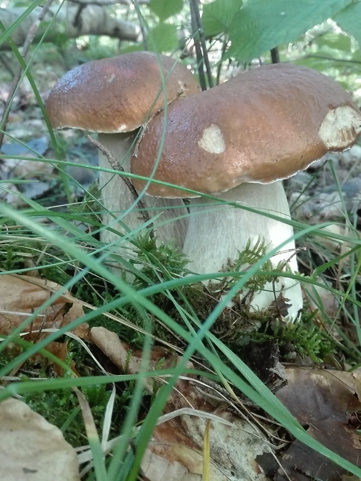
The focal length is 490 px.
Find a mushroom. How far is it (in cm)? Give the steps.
Position in the image: (120, 124)
Edge pixels: (109, 59), (157, 241)
Apparent size = √((157 − 109)² + (241 − 59)²) = 188 px
Actual size ≈ 10.5 cm
Depth = focal length × actual size / apparent size = 490 × 10.5 / 188 = 27.4 cm
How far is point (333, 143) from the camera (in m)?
0.236
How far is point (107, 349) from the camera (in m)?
0.216
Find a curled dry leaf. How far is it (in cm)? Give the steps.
Position in the image: (131, 355)
Edge pixels: (91, 338), (191, 367)
Apparent size = √((191 − 91)² + (367 − 338)²) = 104 px
Actual size ≈ 4.6 cm
Depth = focal length × actual size / apparent size = 490 × 4.6 / 104 = 21.7 cm
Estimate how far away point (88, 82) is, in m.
0.274
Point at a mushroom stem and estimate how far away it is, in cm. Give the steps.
Position in the image: (237, 232)
Edge pixels: (195, 198), (301, 291)
Apparent size = √((301 − 195)² + (291 − 198)²) = 141 px
Actual size ≈ 7.6 cm
Depth = focal length × actual size / apparent size = 490 × 7.6 / 141 = 26.4 cm
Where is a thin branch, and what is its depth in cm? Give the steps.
Position in the image: (125, 180)
Edge pixels: (89, 135), (153, 237)
Apparent size = √((153 − 89)² + (237 − 135)²) = 120 px
Actual size ≈ 6.2 cm
Depth = focal length × actual size / apparent size = 490 × 6.2 / 120 = 25.3 cm
